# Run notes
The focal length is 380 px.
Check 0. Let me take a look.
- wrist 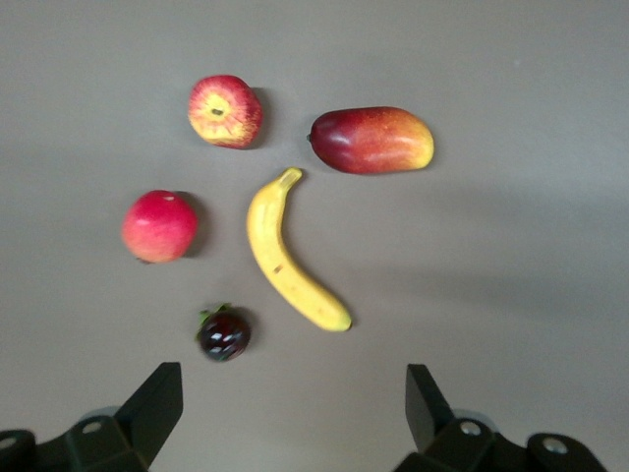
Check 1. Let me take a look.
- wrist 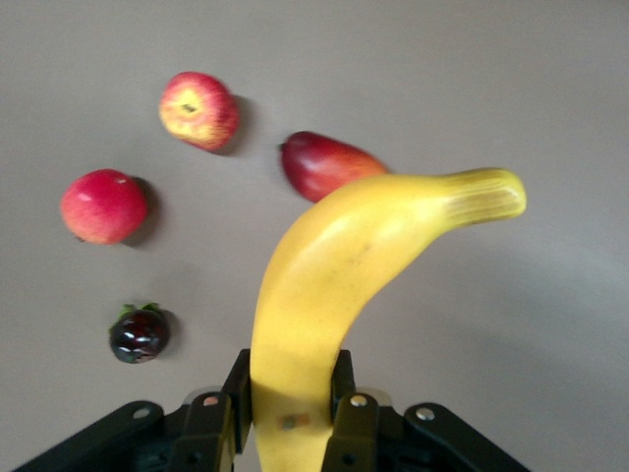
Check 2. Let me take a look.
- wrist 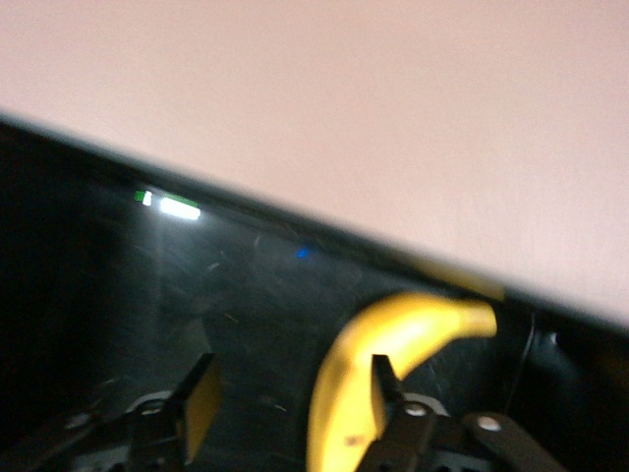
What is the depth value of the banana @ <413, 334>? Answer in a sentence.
It's 21.4 centimeters away.
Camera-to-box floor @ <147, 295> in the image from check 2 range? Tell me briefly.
Around 24.4 centimeters.
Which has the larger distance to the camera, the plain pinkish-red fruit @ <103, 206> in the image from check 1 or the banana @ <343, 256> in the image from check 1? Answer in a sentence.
The plain pinkish-red fruit lies farther out.
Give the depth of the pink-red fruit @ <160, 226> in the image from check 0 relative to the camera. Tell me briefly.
About 39.9 centimeters.
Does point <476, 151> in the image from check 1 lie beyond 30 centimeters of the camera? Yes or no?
Yes
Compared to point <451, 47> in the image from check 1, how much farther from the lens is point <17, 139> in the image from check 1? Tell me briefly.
Roughly 8.2 centimeters.
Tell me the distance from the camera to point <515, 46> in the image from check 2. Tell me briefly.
24.3 centimeters or so.
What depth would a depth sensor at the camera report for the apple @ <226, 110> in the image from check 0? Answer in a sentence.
I'd say 36.5 centimeters.
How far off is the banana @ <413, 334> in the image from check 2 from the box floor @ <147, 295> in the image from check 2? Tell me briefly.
About 16.7 centimeters, straight-line.
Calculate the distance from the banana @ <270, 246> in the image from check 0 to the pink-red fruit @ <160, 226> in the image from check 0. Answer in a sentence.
They're about 11.7 centimeters apart.
